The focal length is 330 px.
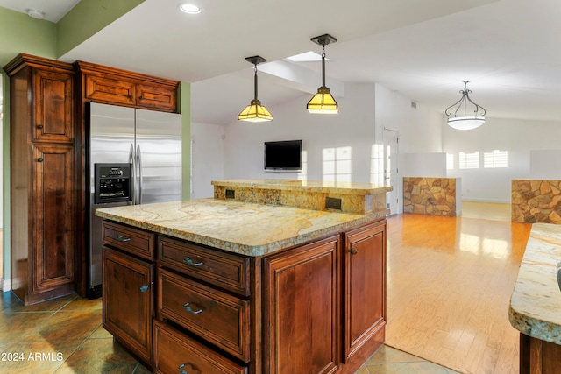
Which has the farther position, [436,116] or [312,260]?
[436,116]

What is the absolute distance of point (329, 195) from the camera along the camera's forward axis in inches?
83.3

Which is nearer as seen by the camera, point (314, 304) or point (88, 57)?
point (314, 304)

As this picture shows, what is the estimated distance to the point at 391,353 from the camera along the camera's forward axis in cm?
211

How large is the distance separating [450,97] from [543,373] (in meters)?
7.76

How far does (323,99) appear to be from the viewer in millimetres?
2746

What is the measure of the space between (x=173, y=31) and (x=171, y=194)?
68.6 inches

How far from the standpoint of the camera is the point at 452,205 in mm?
7391

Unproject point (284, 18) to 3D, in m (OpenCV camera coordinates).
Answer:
(0.03, -1.09, 2.16)

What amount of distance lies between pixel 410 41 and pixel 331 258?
3.31 metres

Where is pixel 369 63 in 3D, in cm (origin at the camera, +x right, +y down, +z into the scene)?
(137, -190, 515)

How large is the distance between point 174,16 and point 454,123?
5.62 metres

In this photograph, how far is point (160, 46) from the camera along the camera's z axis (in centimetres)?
264

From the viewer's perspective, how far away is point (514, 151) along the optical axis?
9.48 meters

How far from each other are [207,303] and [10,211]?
2.89 metres

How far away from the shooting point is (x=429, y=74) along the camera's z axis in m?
5.40

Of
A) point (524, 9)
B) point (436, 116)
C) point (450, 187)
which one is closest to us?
point (524, 9)

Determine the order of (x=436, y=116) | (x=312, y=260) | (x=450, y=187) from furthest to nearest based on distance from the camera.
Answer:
(x=436, y=116)
(x=450, y=187)
(x=312, y=260)

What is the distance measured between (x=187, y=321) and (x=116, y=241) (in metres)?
0.81

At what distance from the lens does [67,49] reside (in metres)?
2.74

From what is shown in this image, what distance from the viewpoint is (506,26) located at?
315cm

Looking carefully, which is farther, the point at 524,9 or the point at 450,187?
the point at 450,187

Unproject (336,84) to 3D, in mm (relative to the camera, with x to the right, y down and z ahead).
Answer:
(1142, -2105, 6863)
